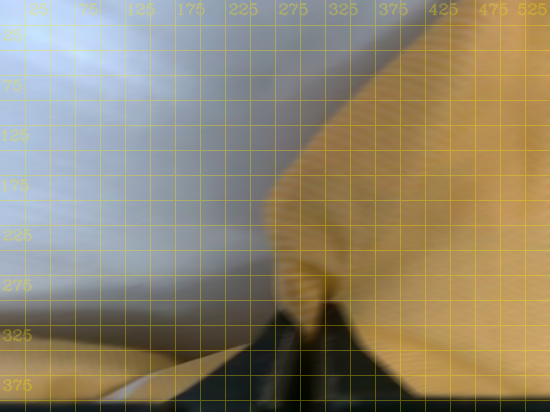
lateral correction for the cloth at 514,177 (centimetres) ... 6 to the right
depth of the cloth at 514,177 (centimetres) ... 15
